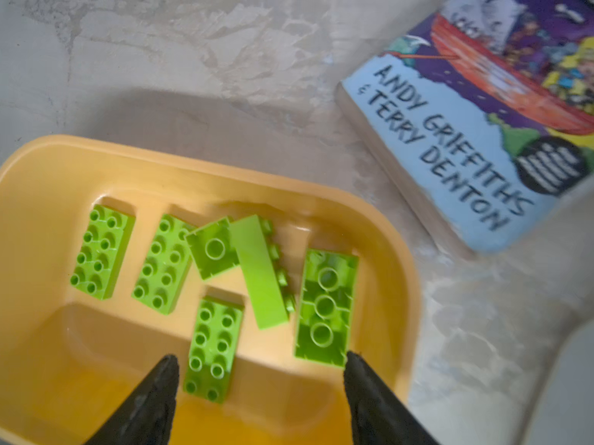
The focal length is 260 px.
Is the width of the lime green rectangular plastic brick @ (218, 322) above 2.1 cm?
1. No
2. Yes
2
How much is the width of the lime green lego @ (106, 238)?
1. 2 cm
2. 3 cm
2
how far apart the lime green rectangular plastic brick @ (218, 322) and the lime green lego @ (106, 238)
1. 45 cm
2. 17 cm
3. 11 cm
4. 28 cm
3
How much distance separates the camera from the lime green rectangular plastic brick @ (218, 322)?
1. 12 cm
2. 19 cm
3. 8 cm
2
